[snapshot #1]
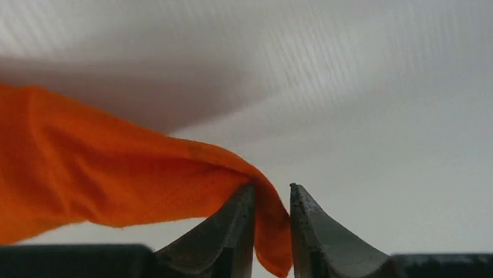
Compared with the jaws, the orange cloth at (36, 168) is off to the left.
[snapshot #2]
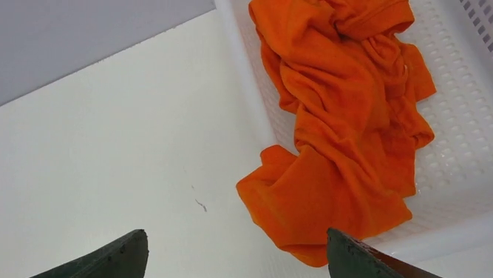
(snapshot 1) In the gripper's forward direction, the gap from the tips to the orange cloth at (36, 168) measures 0.020 meters.
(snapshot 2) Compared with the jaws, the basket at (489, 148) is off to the right.
